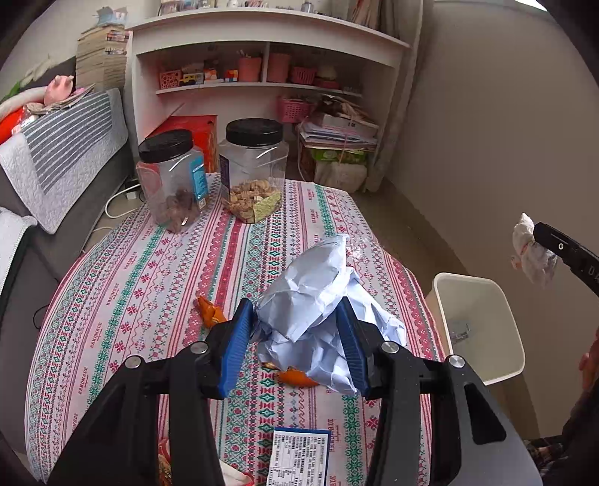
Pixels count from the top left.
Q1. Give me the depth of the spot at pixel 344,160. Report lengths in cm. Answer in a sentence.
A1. In this image, the depth of the spot at pixel 344,160 is roughly 89.7 cm.

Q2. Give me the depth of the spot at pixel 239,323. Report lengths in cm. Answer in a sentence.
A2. In this image, the depth of the spot at pixel 239,323 is roughly 9.2 cm.

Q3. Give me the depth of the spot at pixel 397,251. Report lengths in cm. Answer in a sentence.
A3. In this image, the depth of the spot at pixel 397,251 is roughly 79.8 cm.

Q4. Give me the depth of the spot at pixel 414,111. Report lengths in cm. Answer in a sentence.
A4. In this image, the depth of the spot at pixel 414,111 is roughly 77.4 cm.

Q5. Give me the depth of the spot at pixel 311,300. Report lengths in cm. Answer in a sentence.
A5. In this image, the depth of the spot at pixel 311,300 is roughly 9.7 cm.

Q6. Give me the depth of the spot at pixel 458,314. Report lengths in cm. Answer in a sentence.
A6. In this image, the depth of the spot at pixel 458,314 is roughly 42.4 cm.

